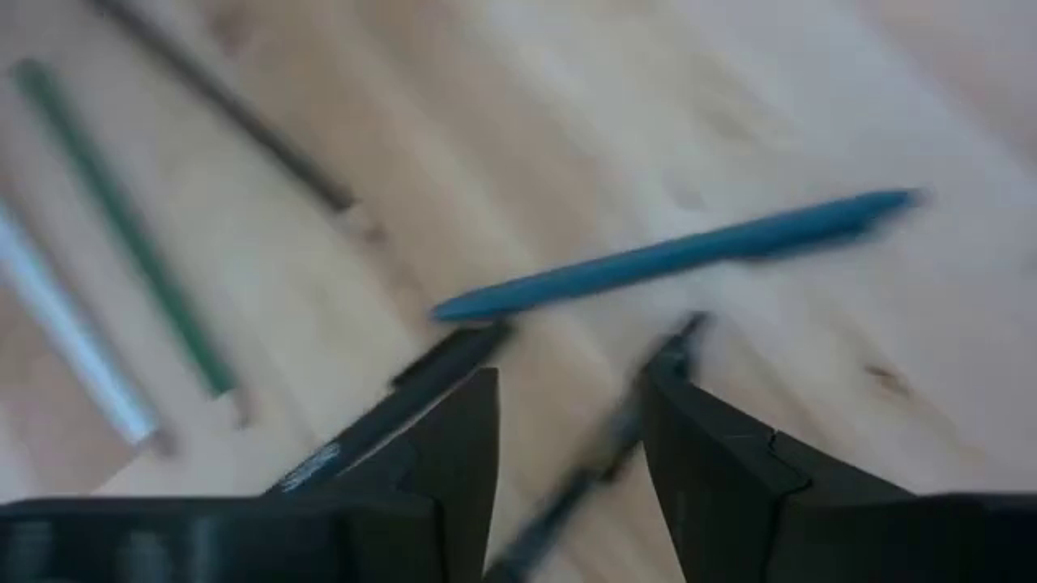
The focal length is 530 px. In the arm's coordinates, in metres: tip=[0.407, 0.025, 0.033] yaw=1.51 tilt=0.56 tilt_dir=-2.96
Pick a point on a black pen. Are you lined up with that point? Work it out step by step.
Black pen: at (592, 462)
Spot straight below the gripper: (579, 384)
Gap right in the image: about 0.003 m
Gap up in the image: about -0.023 m
Image right, in the arm's axes = (cos(yaw), sin(yaw)) = (cos(1.51), sin(1.51)) = (0.061, 0.998)
Image up, in the arm's axes = (-sin(yaw), cos(yaw)) = (-0.998, 0.061)
Move = gap right * image right + gap up * image up = 0.003 * (0.061, 0.998) + (-0.023) * (-0.998, 0.061) = (0.023, 0.002) m
New position = tip + move = (0.407, 0.025) + (0.023, 0.002) = (0.430, 0.027) m
Length of the move = sqrt(0.023^2 + 0.002^2) = 0.023 m
Lined up (within 0.02 m)? 0.023 >= 0.02, so no
